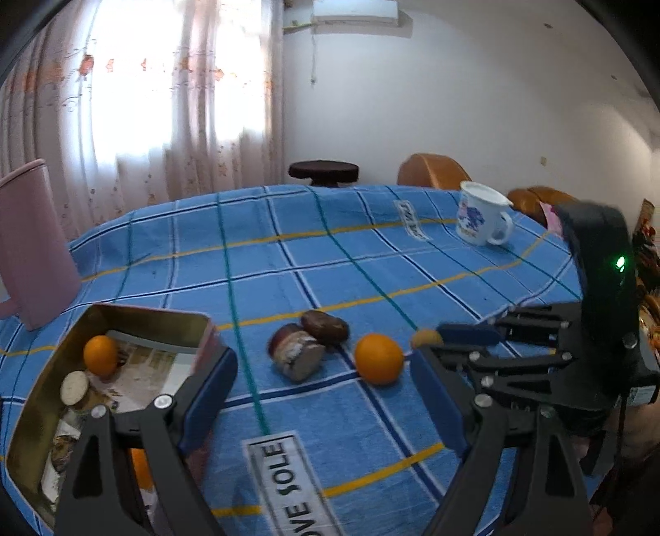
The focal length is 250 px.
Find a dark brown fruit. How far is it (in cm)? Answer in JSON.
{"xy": [326, 328], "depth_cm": 19.5}
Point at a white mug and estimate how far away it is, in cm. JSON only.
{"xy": [482, 222], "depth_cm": 37.0}
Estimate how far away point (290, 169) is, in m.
1.930
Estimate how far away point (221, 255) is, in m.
0.322
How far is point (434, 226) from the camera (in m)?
0.432
